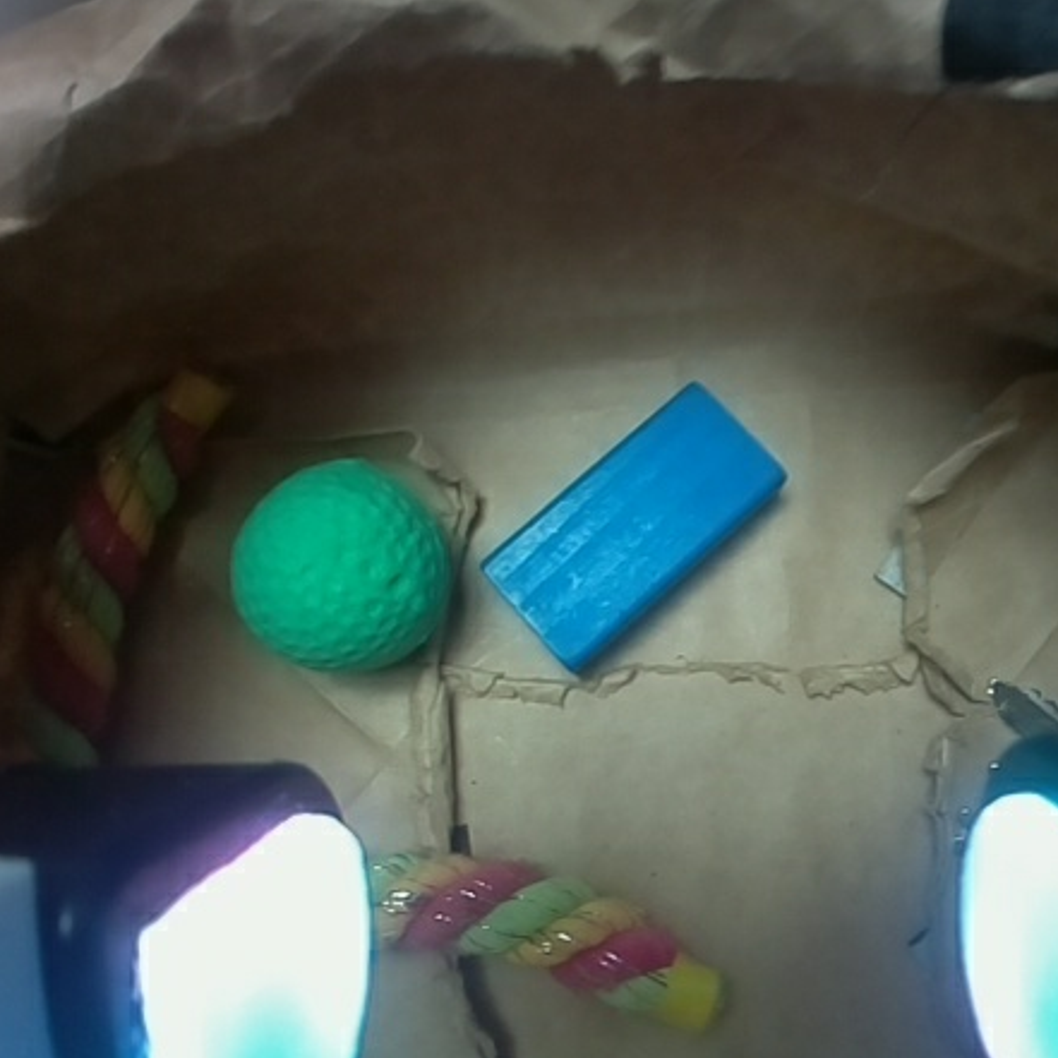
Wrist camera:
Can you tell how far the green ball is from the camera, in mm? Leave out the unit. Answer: 140
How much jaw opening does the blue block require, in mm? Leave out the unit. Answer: 30
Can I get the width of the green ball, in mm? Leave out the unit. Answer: 40
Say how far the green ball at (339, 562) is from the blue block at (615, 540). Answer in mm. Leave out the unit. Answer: 55
